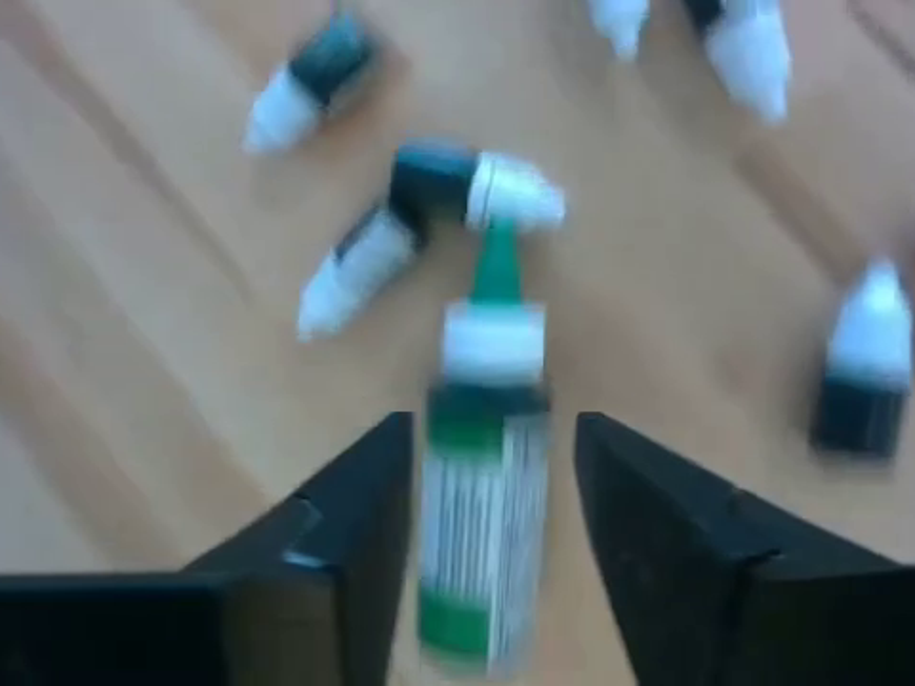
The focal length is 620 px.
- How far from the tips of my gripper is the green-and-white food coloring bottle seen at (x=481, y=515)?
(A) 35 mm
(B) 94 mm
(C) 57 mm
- C
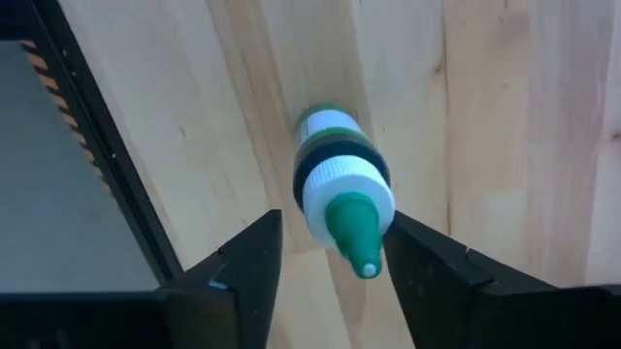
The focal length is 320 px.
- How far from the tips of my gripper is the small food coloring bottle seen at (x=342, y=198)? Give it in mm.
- 28 mm.
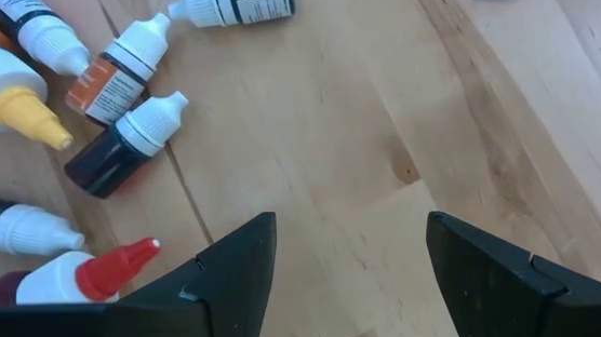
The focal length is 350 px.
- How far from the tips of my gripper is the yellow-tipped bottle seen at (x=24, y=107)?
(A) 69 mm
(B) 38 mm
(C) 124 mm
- C
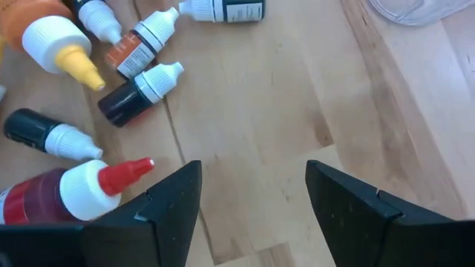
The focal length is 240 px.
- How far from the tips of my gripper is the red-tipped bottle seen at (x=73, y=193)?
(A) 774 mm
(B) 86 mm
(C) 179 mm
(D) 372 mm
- B
